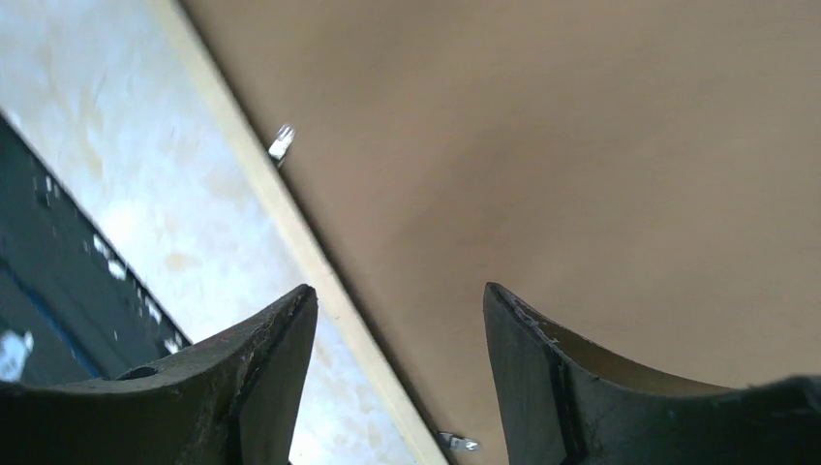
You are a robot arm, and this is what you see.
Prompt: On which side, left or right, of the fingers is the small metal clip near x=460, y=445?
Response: Right

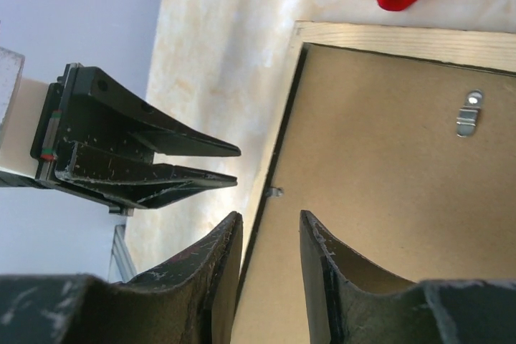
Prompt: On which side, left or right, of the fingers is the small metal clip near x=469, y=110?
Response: Right

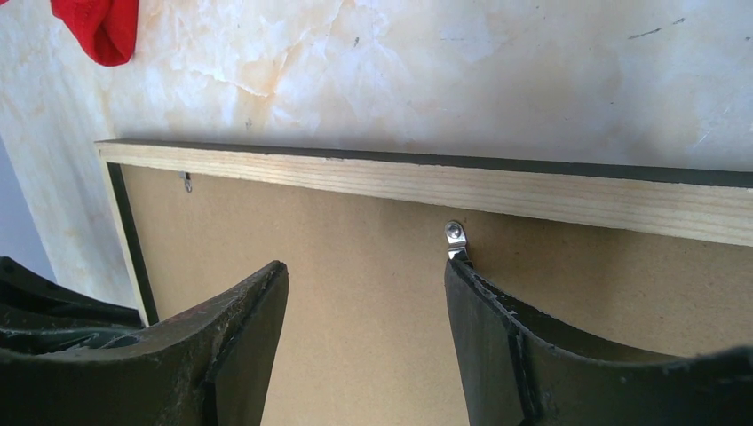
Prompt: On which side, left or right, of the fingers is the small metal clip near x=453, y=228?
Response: Right

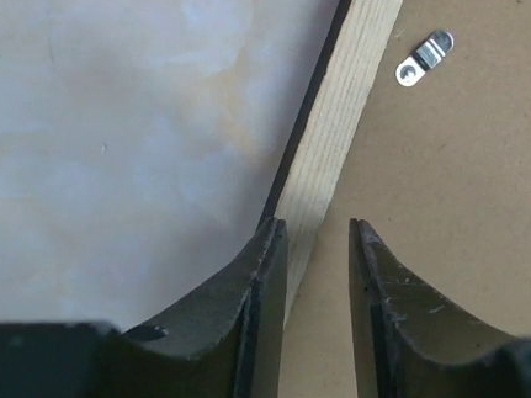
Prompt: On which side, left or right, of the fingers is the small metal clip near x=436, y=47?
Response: Right

